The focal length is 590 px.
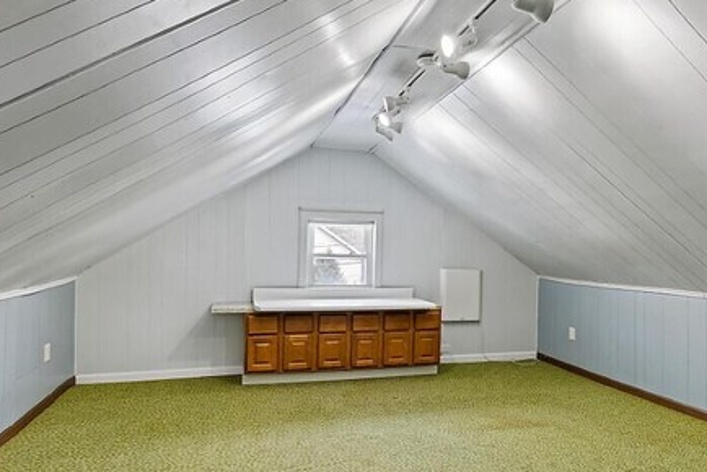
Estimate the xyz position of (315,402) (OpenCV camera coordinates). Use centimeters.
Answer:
(-30, 134, 466)

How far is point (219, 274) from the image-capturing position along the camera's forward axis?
5.78m

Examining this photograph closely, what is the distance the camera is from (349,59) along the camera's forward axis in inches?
116

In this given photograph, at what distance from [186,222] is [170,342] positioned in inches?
45.2

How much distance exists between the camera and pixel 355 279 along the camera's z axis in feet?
20.4

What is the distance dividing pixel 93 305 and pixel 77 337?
316mm

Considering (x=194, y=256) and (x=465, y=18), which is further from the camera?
(x=194, y=256)

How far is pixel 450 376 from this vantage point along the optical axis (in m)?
5.60

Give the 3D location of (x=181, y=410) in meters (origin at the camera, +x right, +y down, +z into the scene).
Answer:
(-1.28, 1.32, 4.47)

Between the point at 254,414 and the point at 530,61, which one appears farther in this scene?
the point at 254,414

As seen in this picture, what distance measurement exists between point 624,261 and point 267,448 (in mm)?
3052

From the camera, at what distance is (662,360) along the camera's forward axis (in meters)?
4.50

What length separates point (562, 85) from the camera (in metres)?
2.94

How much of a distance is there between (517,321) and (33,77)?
19.4 ft

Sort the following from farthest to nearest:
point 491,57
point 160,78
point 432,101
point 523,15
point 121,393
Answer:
1. point 121,393
2. point 432,101
3. point 491,57
4. point 523,15
5. point 160,78

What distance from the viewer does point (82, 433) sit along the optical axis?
391cm

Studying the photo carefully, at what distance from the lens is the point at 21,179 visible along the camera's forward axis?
192cm

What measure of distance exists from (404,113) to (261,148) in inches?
42.6

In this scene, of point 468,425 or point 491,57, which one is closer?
point 491,57

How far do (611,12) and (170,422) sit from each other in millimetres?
3702

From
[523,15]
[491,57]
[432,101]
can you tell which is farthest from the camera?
[432,101]

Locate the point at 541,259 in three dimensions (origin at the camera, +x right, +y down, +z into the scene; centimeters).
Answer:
(194, 24, 589)

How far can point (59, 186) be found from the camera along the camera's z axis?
226cm
